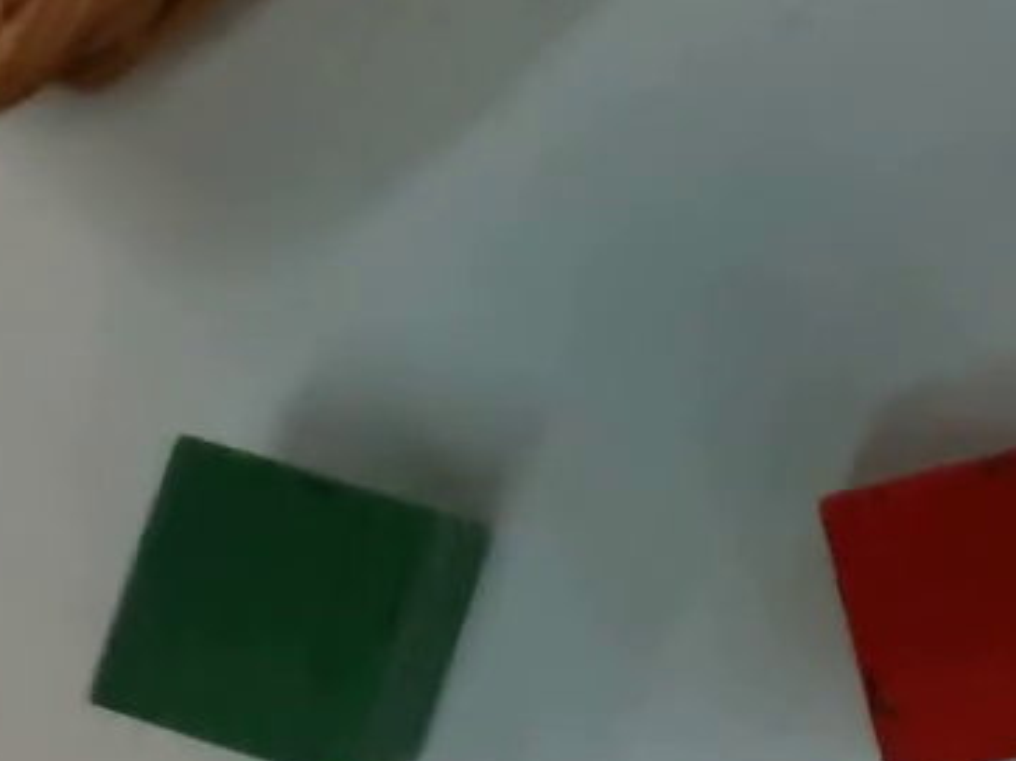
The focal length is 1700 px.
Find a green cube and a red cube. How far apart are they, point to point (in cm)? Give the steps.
Green cube: pixel (292, 602), depth ~ 29.3 cm
Red cube: pixel (989, 574), depth ~ 27.8 cm
Gap in the image plane ~ 11.7 cm
Depth gap = 29.3 - 27.8 = 1.5 cm
Total distance = sqrt(gap in the image plane**2 + depth gap**2) = sqrt(11.7**2 + 1.5**2) = 11.8 cm
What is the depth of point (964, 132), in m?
0.332
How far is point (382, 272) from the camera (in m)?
0.345
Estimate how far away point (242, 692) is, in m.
0.293
